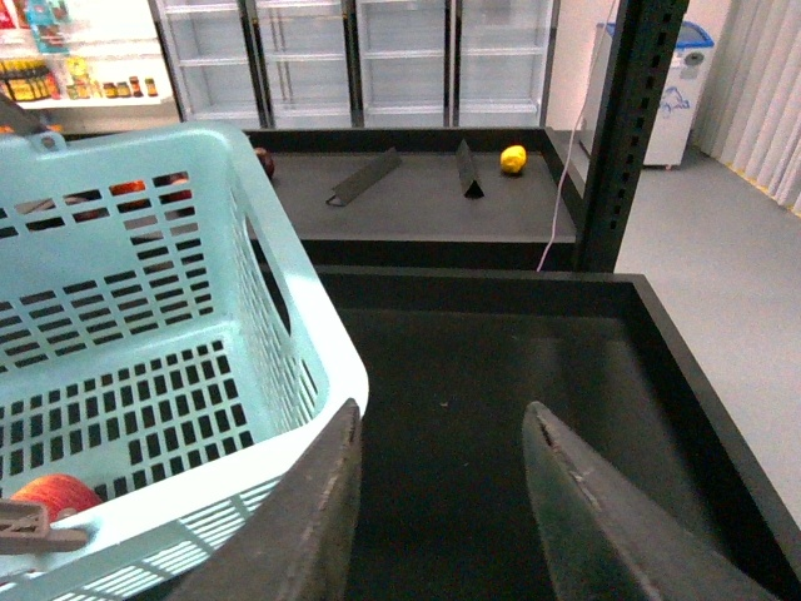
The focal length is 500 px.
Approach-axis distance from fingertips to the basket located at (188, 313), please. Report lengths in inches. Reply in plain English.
12.3 inches in the pointing direction.
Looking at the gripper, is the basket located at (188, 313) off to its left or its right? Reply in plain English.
The basket located at (188, 313)? left.
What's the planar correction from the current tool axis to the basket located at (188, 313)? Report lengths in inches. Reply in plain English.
The gripper should go 8.0 inches to the left and 6.4 inches down.
